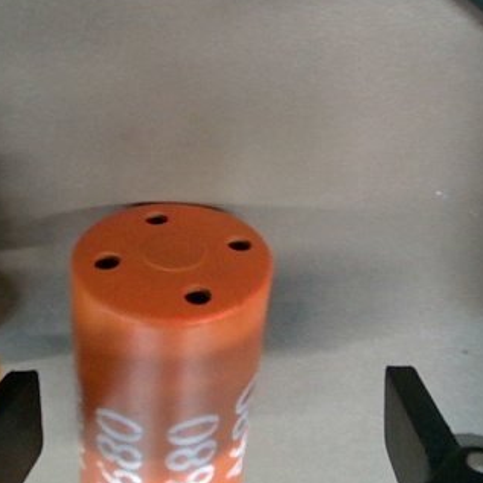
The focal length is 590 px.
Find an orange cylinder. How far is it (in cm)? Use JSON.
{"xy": [172, 281], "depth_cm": 12.6}
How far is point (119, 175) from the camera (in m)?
0.15
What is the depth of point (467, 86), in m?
0.15
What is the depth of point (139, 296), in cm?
12.1
